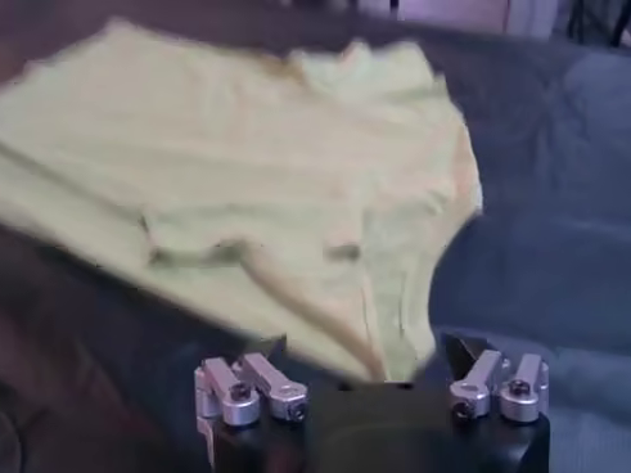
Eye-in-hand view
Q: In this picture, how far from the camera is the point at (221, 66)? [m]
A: It's about 0.646 m away.
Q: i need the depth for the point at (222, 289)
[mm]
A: That's 355 mm.
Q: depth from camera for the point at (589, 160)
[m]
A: Somewhere near 0.410 m.
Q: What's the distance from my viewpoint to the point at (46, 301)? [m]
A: 0.376 m from the camera.
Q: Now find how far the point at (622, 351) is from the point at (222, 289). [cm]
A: About 30.0 cm apart.
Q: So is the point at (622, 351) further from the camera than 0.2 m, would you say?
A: Yes
